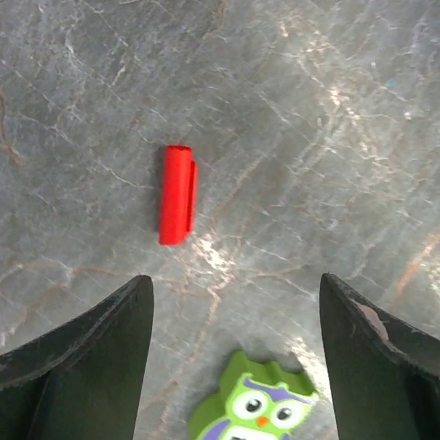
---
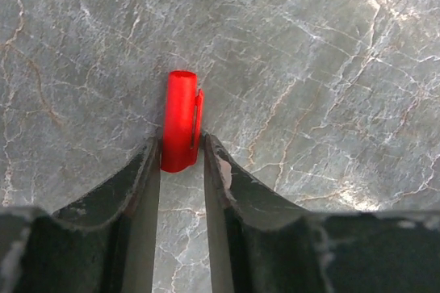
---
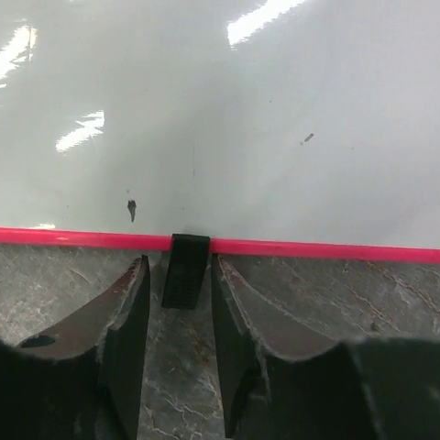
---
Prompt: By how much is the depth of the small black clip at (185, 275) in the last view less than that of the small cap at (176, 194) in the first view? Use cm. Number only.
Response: 3.9

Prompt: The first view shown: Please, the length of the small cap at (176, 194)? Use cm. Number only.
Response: 4.3

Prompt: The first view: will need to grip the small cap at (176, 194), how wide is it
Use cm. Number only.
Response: 1.4

